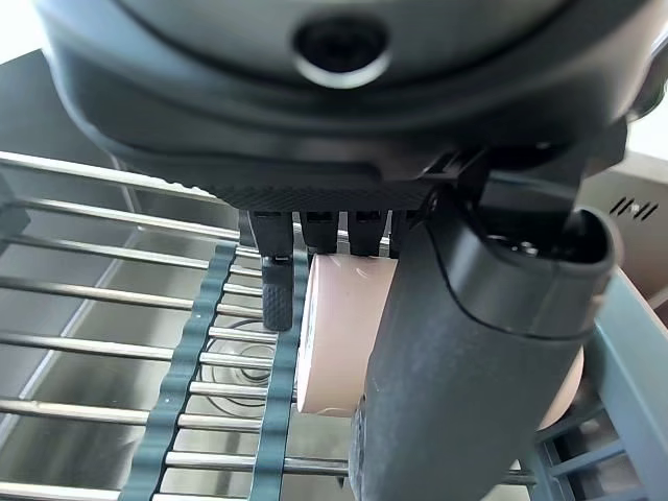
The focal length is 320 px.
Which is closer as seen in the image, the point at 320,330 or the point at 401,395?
the point at 401,395

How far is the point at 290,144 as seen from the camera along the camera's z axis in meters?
0.06

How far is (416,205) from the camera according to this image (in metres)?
0.08

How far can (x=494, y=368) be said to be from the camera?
58 millimetres

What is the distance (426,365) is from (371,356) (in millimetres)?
22

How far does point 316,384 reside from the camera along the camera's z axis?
0.11 metres

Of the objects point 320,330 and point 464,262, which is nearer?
point 464,262

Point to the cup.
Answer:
[336,339]

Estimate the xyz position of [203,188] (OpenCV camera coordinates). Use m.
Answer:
(-0.030, -0.015, 0.064)

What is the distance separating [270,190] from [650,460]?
0.14 metres

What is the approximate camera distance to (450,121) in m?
0.05

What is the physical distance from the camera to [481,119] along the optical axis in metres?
0.05

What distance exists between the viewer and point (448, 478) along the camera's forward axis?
7.4 cm

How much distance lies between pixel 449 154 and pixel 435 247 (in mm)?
17

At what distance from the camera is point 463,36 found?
1.69 inches

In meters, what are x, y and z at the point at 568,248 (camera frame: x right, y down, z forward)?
(0.037, -0.002, 0.054)

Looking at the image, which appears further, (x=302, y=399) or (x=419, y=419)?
(x=302, y=399)

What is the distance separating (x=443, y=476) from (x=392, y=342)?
0.113ft
